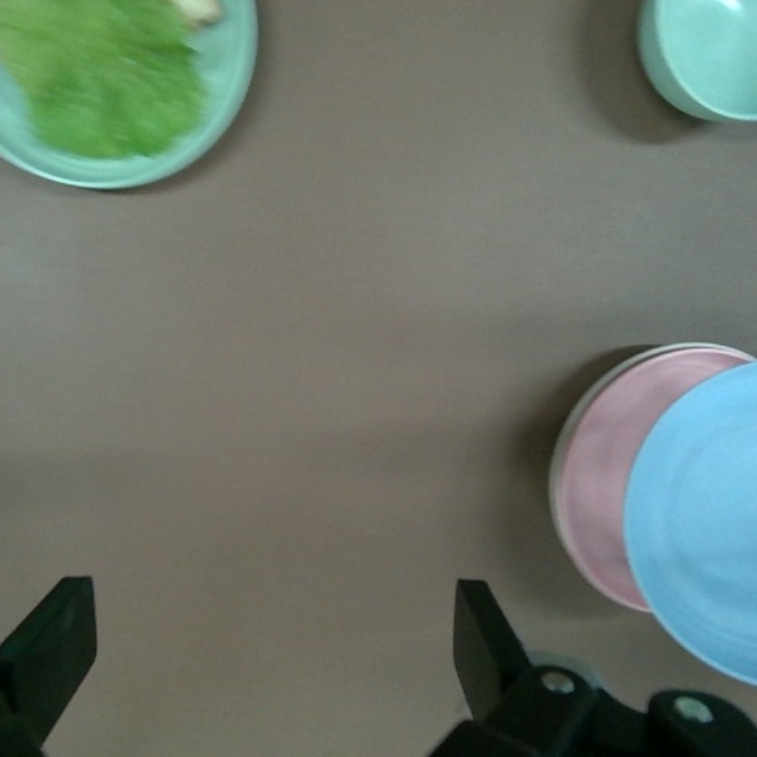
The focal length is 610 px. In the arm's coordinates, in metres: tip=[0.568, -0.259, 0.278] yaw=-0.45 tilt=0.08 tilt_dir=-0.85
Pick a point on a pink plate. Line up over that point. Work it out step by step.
Pink plate: at (600, 491)
Where the gripper would land: (268, 423)
Error right in the picture ≈ 0.241 m
Error up in the picture ≈ -0.053 m
Picture right, in the arm's axes = (cos(yaw), sin(yaw)) = (cos(-0.45), sin(-0.45)) = (0.900, -0.435)
Picture up, in the arm's axes = (-sin(yaw), cos(yaw)) = (0.435, 0.900)
Move = error right * picture right + error up * picture up = 0.241 * (0.900, -0.435) + (-0.053) * (0.435, 0.900) = (0.194, -0.153) m
Target = tip + move = (0.568, -0.259) + (0.194, -0.153) = (0.762, -0.412) m
Length of the move = sqrt(0.194^2 + (-0.153)^2) = 0.247 m
Already lined up (within 0.02 m)? 0.247 >= 0.02, so no
